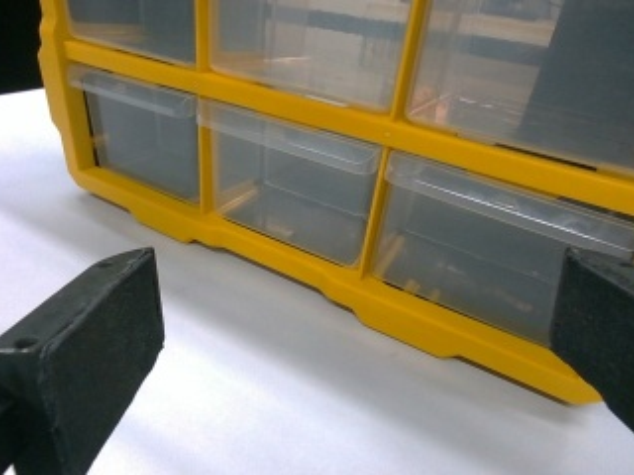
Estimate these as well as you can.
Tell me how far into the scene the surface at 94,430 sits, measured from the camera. 2.7 inches
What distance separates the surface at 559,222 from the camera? 7.2 inches
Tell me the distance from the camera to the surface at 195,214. 11.8 inches
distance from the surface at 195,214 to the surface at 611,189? 9.5 inches
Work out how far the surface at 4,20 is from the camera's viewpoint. 48.2 inches
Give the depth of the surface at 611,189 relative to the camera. 6.7 inches
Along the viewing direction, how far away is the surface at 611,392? 3.0 inches
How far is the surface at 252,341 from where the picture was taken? 9.3 inches
